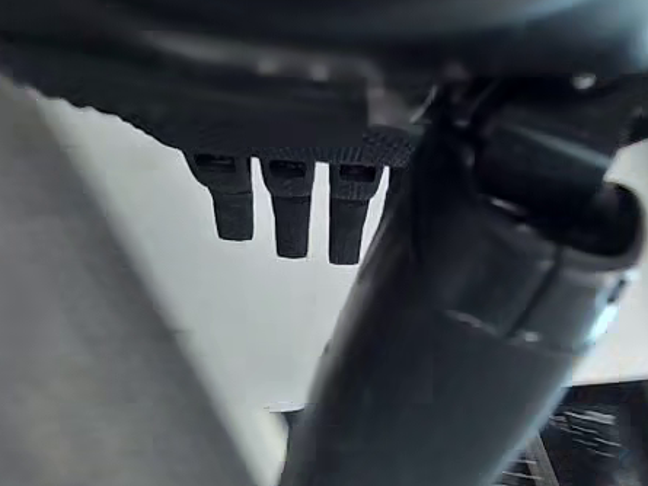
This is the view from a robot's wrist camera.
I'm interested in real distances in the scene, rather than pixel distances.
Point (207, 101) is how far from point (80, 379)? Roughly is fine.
That's roughly 68 cm.
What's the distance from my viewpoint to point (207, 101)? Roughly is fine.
Maybe 6 cm.
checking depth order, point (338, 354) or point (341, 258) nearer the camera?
Point (338, 354) sits closer.
